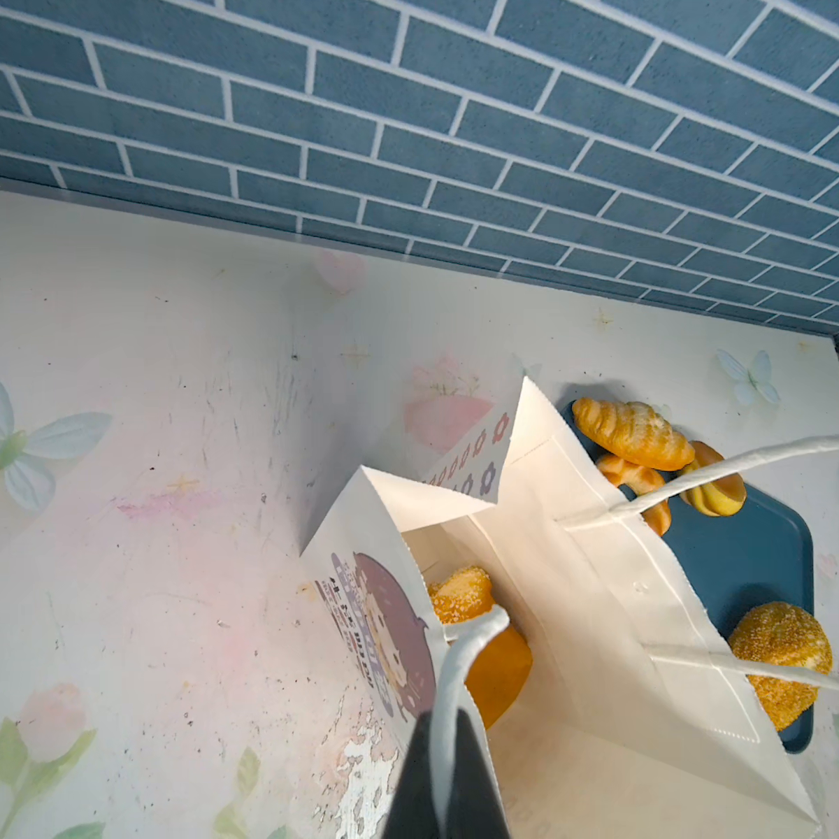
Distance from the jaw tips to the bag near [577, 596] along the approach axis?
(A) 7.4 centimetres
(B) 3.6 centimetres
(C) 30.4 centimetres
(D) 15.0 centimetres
(D) 15.0 centimetres
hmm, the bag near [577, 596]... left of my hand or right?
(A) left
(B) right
(B) right
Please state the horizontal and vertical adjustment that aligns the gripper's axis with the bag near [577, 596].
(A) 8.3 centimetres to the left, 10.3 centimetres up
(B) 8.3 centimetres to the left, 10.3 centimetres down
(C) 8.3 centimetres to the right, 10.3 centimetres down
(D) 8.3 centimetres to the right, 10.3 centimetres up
(C) 8.3 centimetres to the right, 10.3 centimetres down
